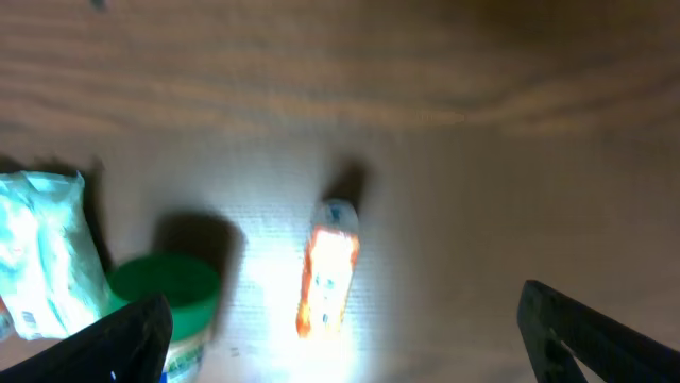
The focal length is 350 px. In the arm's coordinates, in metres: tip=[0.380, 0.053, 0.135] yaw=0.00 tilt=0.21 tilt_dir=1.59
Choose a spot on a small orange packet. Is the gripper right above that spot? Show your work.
Small orange packet: pixel (330, 267)
Where the gripper would land: (338, 193)
Gap right in the image ≈ -0.004 m
Gap up in the image ≈ -0.029 m
Image right, in the arm's axes = (cos(yaw), sin(yaw)) = (cos(0.00), sin(0.00)) = (1.000, 0.000)
Image up, in the arm's axes = (-sin(yaw), cos(yaw)) = (0.000, 1.000)
Move = gap right × image right + gap up × image up = -0.004 × (1.000, 0.000) + (-0.029) × (0.000, 1.000) = (-0.004, -0.029) m
Goal = tip + move = (0.380, 0.053) + (-0.004, -0.029) = (0.376, 0.024) m
Length of the move = √((-0.004)² + (-0.029)²) = 0.029 m
Lined up (within 0.02 m)? 0.029 ≥ 0.02, so no
